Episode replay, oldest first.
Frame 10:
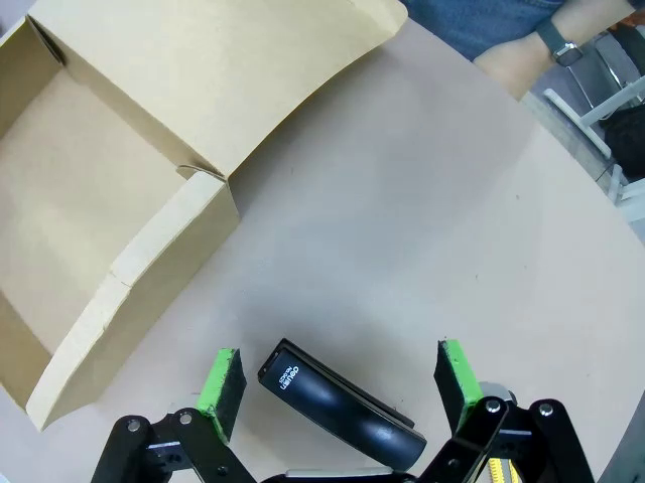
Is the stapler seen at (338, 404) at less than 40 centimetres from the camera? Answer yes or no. Yes.
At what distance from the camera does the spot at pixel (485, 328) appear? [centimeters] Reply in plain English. The z-distance from the camera to the spot at pixel (485, 328) is 27.0 centimetres.
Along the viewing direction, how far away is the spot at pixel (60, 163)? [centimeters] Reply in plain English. The depth of the spot at pixel (60, 163) is 24.5 centimetres.
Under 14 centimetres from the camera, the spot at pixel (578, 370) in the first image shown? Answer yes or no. No.
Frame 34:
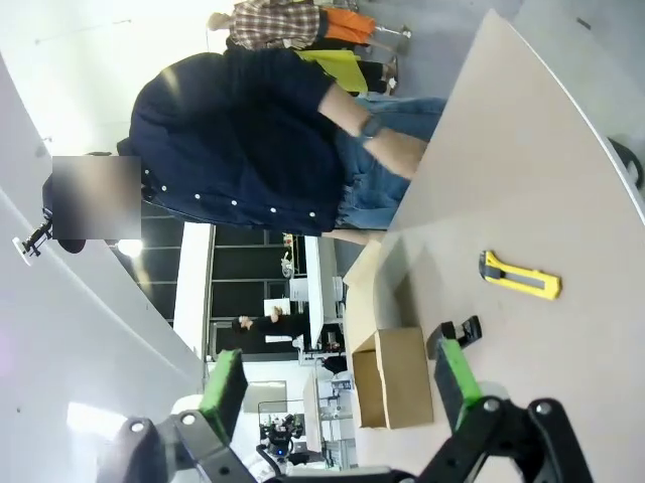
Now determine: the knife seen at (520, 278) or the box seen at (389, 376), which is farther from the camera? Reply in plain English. Between the knife seen at (520, 278) and the box seen at (389, 376), the one lying at greater depth is the box.
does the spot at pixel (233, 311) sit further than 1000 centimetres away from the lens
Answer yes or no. No.
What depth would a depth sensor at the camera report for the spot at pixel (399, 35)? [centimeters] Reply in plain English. The spot at pixel (399, 35) is at a depth of 238.4 centimetres.
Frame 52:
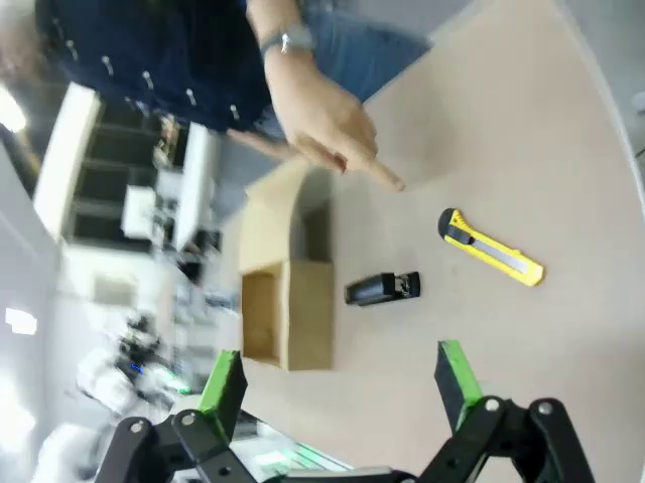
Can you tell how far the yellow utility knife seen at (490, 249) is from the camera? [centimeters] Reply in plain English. The yellow utility knife seen at (490, 249) appears at a camera distance of 35.4 centimetres.
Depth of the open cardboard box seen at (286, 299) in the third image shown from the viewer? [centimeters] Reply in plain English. The camera is separated from the open cardboard box seen at (286, 299) in the third image shown by 56.4 centimetres.
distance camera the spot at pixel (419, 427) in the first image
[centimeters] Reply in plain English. The depth of the spot at pixel (419, 427) in the first image is 25.2 centimetres.
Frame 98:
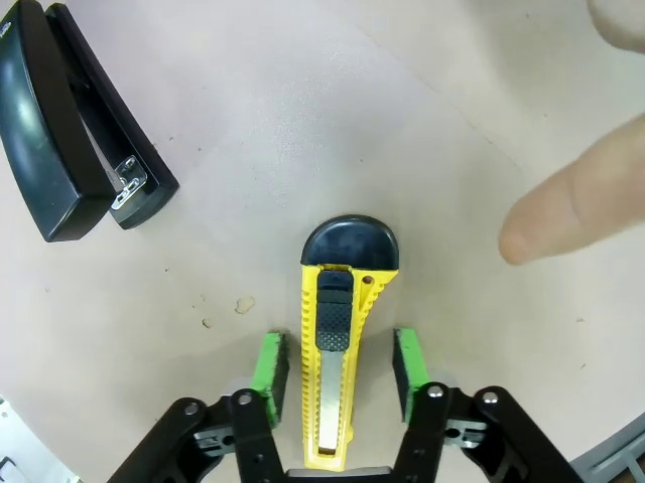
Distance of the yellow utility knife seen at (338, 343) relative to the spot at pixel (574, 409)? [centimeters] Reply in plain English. Measured in 3D, the distance from the spot at pixel (574, 409) to the yellow utility knife seen at (338, 343) is 15.7 centimetres.
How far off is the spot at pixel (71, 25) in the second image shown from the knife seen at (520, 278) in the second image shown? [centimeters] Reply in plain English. The actual distance between the knife seen at (520, 278) in the second image shown and the spot at pixel (71, 25) in the second image shown is close to 408.6 centimetres.
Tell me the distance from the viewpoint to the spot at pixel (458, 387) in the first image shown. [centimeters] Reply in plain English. The spot at pixel (458, 387) in the first image shown lies at roughly 10.6 centimetres from the camera.
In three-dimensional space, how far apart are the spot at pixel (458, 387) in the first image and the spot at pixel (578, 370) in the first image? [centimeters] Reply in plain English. Going straight from the spot at pixel (458, 387) in the first image to the spot at pixel (578, 370) in the first image covers 27.5 centimetres.
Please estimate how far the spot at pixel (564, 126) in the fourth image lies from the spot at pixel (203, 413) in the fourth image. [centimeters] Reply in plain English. The estimated distance from the spot at pixel (203, 413) in the fourth image to the spot at pixel (564, 126) in the fourth image is 16.9 centimetres.
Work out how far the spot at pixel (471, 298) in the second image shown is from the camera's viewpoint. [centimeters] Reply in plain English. The distance between the lens and the spot at pixel (471, 298) in the second image shown is 47.6 centimetres.
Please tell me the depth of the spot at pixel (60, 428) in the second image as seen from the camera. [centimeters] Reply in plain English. The camera sees the spot at pixel (60, 428) in the second image at a depth of 177.3 centimetres.
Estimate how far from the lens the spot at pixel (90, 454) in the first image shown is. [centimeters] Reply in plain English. The distance from the camera to the spot at pixel (90, 454) in the first image shown is 21.5 centimetres.
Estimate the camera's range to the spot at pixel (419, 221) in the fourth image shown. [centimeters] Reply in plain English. The spot at pixel (419, 221) in the fourth image shown is at a depth of 14.0 centimetres.
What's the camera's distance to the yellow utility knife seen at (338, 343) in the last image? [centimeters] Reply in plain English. The image puts the yellow utility knife seen at (338, 343) in the last image at a depth of 14.8 centimetres.
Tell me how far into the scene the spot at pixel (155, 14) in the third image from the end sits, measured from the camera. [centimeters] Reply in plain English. The distance from the camera to the spot at pixel (155, 14) in the third image from the end is 264.4 centimetres.
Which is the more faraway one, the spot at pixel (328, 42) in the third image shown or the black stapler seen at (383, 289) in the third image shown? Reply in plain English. Given the spot at pixel (328, 42) in the third image shown and the black stapler seen at (383, 289) in the third image shown, the farther one from the lens is the spot at pixel (328, 42) in the third image shown.
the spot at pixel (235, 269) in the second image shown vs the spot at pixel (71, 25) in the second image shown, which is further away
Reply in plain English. Between the spot at pixel (235, 269) in the second image shown and the spot at pixel (71, 25) in the second image shown, the object deeper in the scene is the spot at pixel (235, 269) in the second image shown.
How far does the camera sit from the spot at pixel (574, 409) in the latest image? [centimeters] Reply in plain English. The depth of the spot at pixel (574, 409) in the latest image is 16.7 centimetres.
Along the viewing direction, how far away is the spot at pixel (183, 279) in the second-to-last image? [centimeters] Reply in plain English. The depth of the spot at pixel (183, 279) in the second-to-last image is 546.3 centimetres.
